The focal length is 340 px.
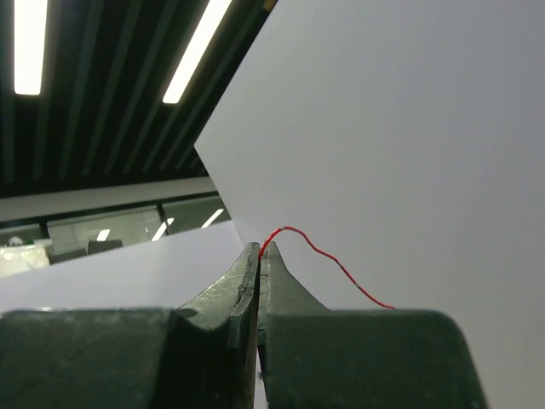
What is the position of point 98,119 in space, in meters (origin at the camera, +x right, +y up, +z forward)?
(-1.029, 0.510, 1.953)

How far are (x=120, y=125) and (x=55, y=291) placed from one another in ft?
5.417

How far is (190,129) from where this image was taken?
8.092 ft

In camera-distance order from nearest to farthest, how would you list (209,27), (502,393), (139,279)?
(502,393) → (139,279) → (209,27)

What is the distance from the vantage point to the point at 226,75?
2138mm

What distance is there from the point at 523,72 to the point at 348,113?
252 mm

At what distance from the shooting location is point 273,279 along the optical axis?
100 millimetres

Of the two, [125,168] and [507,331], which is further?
[125,168]

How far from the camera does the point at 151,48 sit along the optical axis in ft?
5.471

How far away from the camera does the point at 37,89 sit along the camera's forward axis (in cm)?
149.4

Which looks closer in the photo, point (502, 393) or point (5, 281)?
point (502, 393)

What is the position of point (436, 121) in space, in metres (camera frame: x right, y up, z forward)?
(0.232, 0.123, 0.479)

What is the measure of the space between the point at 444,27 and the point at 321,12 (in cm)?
22.9

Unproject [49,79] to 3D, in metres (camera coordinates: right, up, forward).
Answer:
(-1.091, 0.619, 1.617)

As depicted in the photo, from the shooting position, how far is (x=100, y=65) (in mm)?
1654

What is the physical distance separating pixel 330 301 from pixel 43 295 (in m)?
0.575

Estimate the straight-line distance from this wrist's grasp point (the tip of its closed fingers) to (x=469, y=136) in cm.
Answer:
42.1

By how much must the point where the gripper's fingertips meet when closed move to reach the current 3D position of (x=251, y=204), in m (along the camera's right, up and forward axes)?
(-0.051, 0.026, 0.695)

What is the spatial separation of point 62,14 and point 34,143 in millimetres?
888

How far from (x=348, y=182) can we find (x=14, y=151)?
2.121m

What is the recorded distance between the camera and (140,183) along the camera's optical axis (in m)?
2.816

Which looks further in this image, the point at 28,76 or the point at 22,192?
the point at 22,192

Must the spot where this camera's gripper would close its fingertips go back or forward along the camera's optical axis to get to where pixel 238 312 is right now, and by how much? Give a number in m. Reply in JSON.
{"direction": "back", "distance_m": 0.074}

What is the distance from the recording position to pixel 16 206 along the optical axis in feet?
7.468

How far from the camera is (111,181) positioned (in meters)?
2.610

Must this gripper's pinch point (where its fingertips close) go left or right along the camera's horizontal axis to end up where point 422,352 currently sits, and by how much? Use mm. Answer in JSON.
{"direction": "right", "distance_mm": 19}

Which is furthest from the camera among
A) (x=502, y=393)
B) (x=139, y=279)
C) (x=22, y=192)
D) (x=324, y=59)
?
(x=22, y=192)
